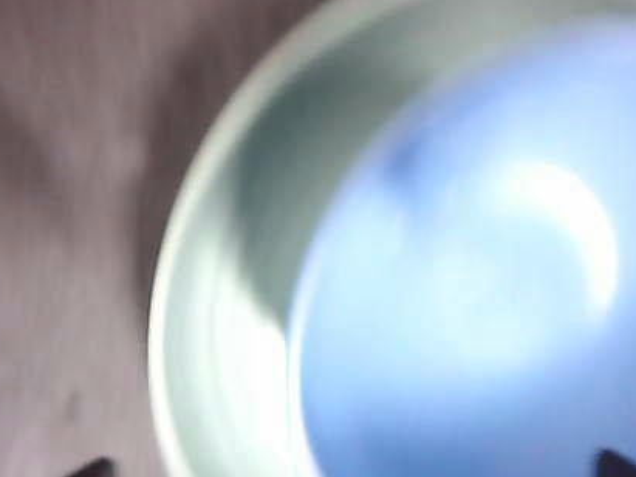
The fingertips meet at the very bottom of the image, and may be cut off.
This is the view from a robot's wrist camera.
Up or down from the gripper's aim in the wrist cam: how far to the blue bowl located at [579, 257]?
Up by 0.4 inches
Could you work out how far sideways the hand has to go to line up with the blue bowl?
A. right by 2.6 inches
B. left by 2.6 inches
A. right by 2.6 inches
How far ahead, along the approach direction, is the blue bowl from the gripper fingers?
A. 1.9 inches
B. 7.8 inches
C. 0.9 inches
D. 3.8 inches
D. 3.8 inches
